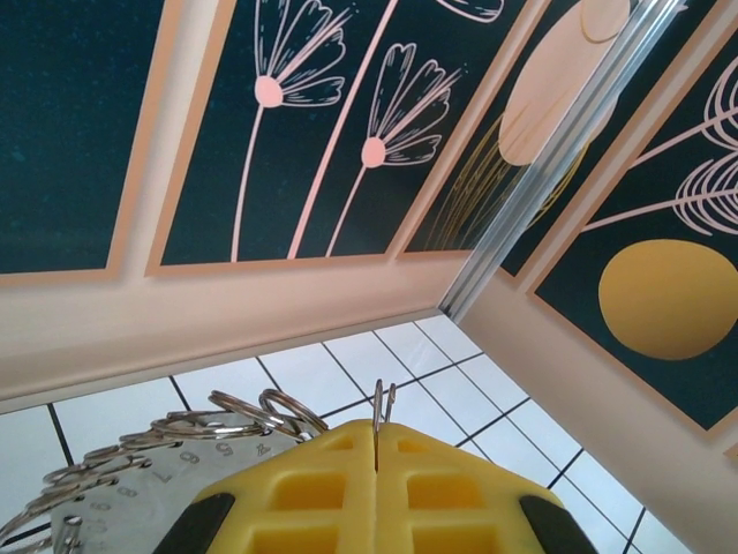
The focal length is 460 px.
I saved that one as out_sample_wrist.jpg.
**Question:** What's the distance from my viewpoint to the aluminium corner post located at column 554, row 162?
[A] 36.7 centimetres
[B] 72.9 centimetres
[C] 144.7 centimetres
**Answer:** B

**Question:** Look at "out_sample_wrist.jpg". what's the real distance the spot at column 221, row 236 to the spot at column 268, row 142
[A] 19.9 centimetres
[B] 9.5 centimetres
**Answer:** B

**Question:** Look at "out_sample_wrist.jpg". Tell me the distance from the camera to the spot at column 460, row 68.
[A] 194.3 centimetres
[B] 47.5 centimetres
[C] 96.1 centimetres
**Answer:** B

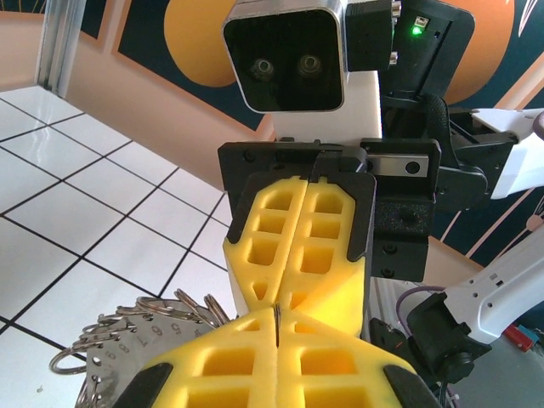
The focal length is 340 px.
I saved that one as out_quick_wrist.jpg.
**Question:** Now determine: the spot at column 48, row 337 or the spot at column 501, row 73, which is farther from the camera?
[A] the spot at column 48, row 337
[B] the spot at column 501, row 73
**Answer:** B

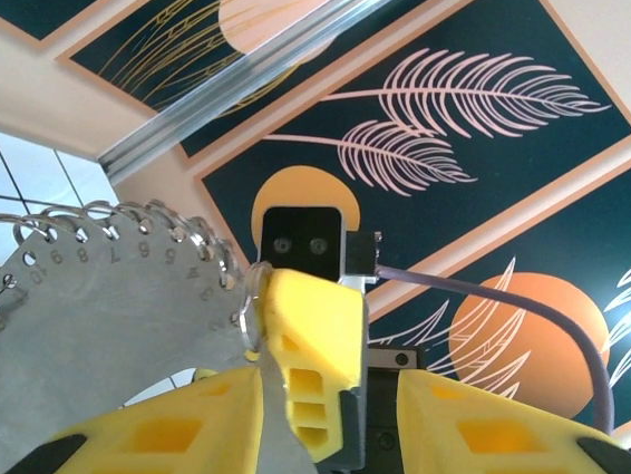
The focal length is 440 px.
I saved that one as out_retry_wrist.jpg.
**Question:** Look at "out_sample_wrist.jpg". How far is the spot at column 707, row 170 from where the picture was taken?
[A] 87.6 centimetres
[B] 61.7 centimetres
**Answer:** B

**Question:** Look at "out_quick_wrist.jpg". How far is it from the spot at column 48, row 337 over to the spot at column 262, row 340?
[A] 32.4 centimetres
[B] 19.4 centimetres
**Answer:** A

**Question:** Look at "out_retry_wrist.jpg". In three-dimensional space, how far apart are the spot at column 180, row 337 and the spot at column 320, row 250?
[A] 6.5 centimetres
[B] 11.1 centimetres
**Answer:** B

